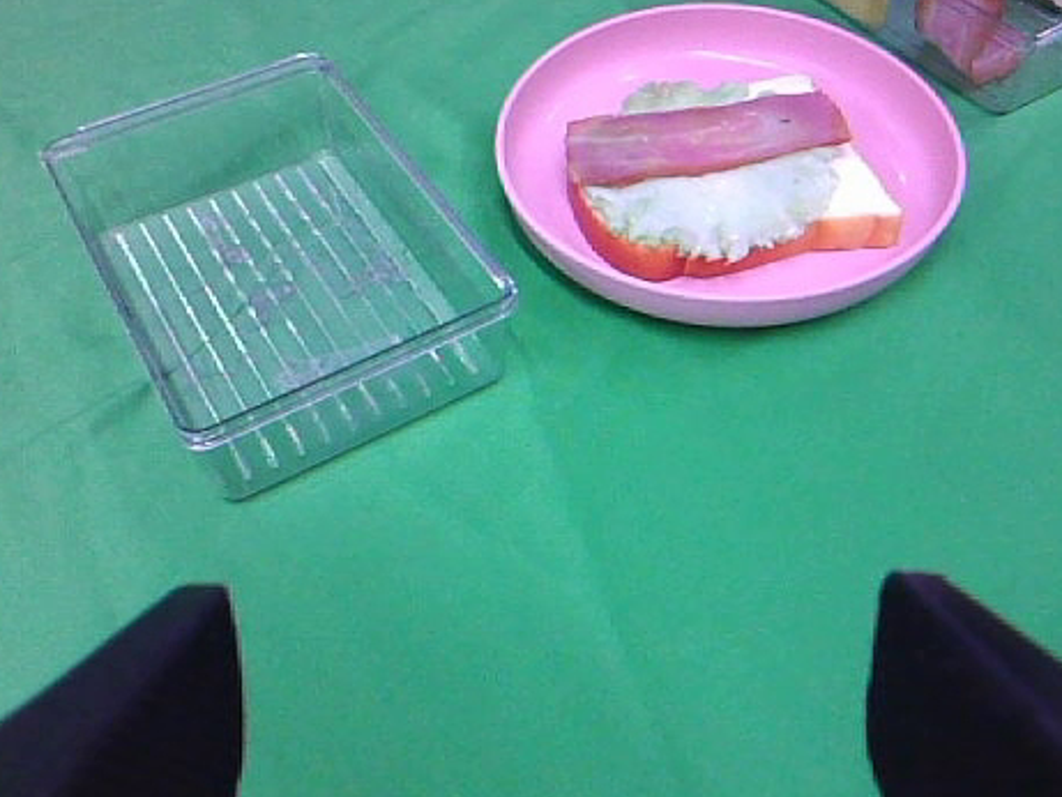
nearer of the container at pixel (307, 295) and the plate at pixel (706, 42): the container
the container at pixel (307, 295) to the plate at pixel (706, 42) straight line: 24.6 cm
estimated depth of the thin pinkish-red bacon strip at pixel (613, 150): 51.6 cm
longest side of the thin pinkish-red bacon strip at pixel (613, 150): 12.6 cm
